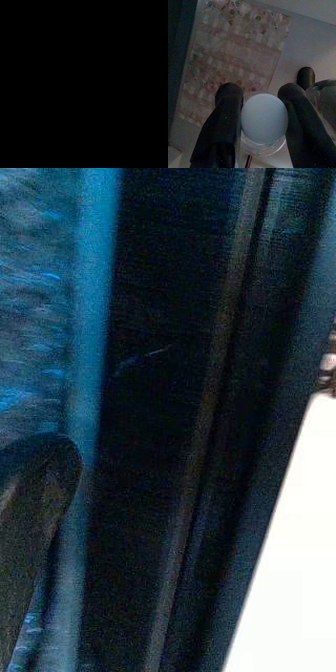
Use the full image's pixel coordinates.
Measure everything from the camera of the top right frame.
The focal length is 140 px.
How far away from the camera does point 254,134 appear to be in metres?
0.078

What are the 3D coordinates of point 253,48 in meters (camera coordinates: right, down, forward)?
(0.006, -0.158, 0.619)

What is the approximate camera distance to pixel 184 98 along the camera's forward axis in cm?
73.2

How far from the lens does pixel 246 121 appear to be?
8.0cm

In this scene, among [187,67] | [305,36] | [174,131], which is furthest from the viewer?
[174,131]

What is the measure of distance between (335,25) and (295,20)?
0.154m

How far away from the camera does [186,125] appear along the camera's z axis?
767mm

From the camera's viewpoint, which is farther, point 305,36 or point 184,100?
point 184,100

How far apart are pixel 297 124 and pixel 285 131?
0.046 ft

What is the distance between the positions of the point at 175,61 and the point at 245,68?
0.339 meters

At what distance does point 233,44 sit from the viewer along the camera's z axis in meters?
0.629

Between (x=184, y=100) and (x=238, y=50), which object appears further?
(x=184, y=100)

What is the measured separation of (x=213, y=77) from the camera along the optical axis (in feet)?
2.227

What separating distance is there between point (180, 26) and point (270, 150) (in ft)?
2.261

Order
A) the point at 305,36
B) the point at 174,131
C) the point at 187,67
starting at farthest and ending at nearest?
the point at 174,131, the point at 187,67, the point at 305,36

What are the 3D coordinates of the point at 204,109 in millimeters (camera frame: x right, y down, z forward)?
(-244, 132, 726)

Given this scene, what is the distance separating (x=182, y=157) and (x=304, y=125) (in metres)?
0.965

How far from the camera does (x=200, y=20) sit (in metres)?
0.630

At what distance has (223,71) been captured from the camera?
66.4 cm

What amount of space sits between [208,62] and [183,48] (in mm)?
130

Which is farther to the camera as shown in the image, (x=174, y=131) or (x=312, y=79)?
(x=174, y=131)

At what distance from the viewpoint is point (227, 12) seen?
1.982ft

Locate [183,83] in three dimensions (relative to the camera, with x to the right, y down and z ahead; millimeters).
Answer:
(-346, -5, 712)
